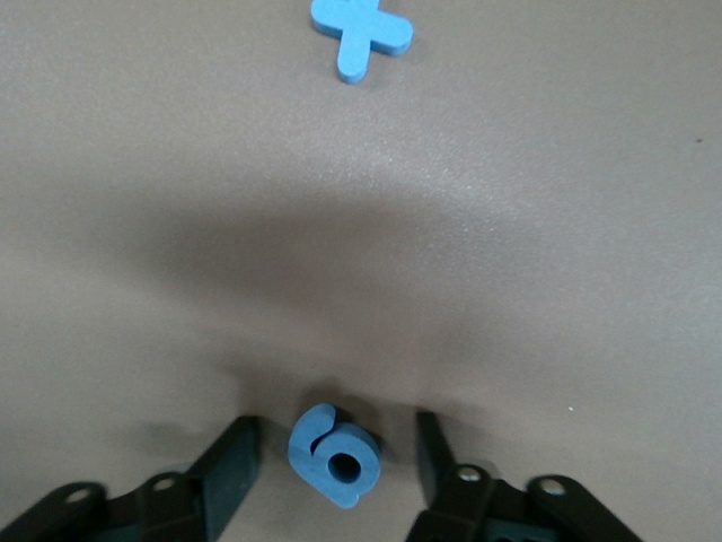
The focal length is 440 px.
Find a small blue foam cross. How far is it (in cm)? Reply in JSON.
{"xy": [364, 28], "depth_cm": 12.5}
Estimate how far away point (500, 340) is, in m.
0.145
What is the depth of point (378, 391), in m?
0.146
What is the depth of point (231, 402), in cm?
14.5
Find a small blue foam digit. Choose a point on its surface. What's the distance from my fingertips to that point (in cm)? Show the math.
Where the fingertips would meet: at (334, 431), depth ≈ 16.4 cm
Small blue foam digit: at (340, 463), depth ≈ 14.9 cm
Ahead = object depth − fingertip depth = 14.9 − 16.4 = -1.5 cm
Right of the fingertips ≈ 0.3 cm
Down from the fingertips ≈ 0.6 cm
Total distance = √(ahead² + right² + down²) = √((-1.5)² + 0.3² + 0.6²) = 1.6 cm
